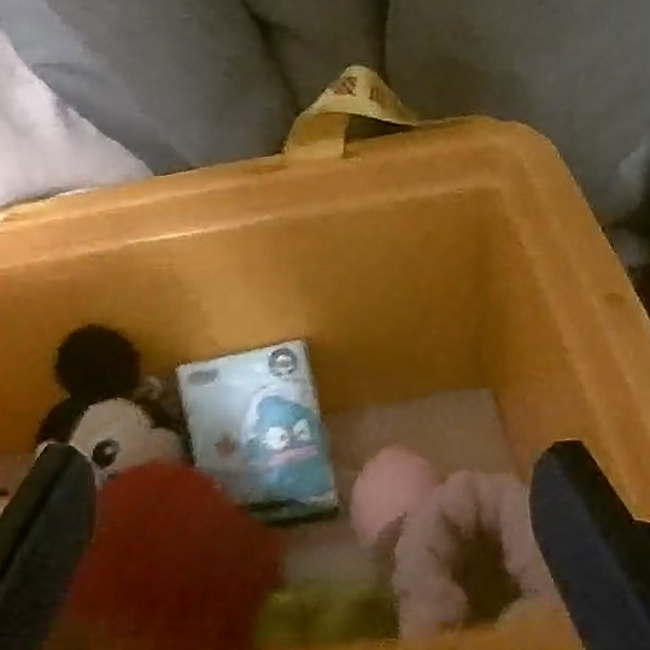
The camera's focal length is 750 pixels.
Prompt: In top-left-origin pixel coordinates, would checking whether the y of the blue cartoon tissue pack is below the y of the pink scrunchie numerically return true?
Response: Yes

Prompt: A person stands in front of the camera, facing it. Which of their hands, left or right, is nearer to the pink scrunchie?
Response: Left

Prompt: If the Mickey Mouse plush at (x=109, y=420) were shoved to the left across the picture, would it head toward the edge or the middle?
Response: The edge

Prompt: After rotating the image 360 degrees, does the Mickey Mouse plush at (x=109, y=420) appear to the left of the pink scrunchie?
Response: Yes

Prompt: Someone facing the camera is told to glance toward the orange plastic bin at (x=567, y=245). With 12 o'clock straight ahead, should they glance nearer 9 o'clock or 3 o'clock?
Response: 9 o'clock

Prompt: If fog creeps into the image from the top edge, which of the Mickey Mouse plush at (x=109, y=420) or the red plush at (x=169, y=564) is swallowed first?
Response: The Mickey Mouse plush

